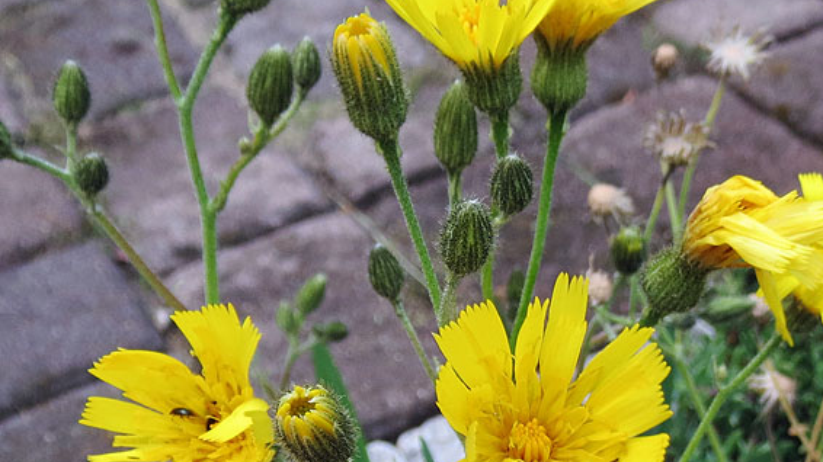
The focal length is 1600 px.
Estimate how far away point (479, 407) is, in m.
0.212
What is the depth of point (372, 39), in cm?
22.0
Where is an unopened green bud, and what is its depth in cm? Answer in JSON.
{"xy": [370, 77], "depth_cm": 22.0}
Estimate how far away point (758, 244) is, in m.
0.210
